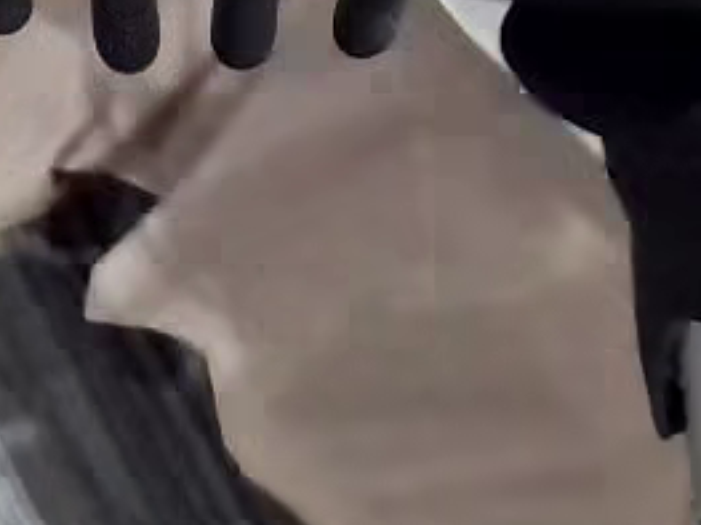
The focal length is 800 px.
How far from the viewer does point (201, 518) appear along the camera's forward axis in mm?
655

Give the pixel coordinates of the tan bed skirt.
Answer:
(318, 299)

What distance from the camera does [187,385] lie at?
0.660 meters

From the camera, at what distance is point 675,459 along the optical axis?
0.253 meters

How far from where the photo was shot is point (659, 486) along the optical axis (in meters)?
0.263

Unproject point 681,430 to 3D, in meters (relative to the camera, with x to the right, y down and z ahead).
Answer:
(0.033, 0.017, 0.088)

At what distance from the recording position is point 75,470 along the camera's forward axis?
0.611 metres

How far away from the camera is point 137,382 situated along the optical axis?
64.1cm

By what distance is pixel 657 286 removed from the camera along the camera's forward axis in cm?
7.7

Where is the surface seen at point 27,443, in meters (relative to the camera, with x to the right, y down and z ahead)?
(-0.238, 0.132, 0.597)

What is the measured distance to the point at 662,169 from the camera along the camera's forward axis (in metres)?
0.065
